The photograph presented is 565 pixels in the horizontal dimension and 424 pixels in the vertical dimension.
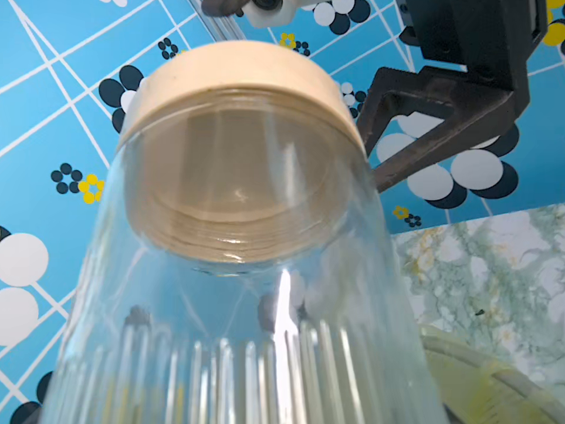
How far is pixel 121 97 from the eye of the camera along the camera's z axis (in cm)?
54.5

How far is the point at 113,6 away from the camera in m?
0.558

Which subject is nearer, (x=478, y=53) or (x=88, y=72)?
(x=478, y=53)

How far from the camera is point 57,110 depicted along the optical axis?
46.7 centimetres

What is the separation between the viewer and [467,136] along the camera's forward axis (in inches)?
6.80

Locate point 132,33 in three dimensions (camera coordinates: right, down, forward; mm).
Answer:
(-234, -260, 576)

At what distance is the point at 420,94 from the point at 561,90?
53.9 cm

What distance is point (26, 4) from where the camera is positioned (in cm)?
45.5

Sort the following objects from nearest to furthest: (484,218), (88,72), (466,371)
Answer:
(466,371)
(88,72)
(484,218)

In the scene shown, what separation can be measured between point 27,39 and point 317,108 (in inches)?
20.27

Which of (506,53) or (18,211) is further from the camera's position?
(18,211)

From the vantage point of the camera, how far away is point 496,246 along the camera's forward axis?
66.4cm

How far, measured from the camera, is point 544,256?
60.3cm

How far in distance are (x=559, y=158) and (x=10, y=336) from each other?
78.6 cm

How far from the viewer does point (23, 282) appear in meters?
0.406

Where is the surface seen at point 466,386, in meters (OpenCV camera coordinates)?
(0.099, 0.090, 0.237)

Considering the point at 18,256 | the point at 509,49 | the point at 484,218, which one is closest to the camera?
the point at 509,49

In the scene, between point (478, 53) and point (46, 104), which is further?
point (46, 104)

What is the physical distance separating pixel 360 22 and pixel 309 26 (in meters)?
0.086

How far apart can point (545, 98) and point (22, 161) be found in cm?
71.5

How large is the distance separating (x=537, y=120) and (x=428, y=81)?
0.548m

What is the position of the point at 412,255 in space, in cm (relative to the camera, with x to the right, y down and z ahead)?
(22.7, 7.1, 74.9)

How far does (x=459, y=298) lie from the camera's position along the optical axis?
628 millimetres
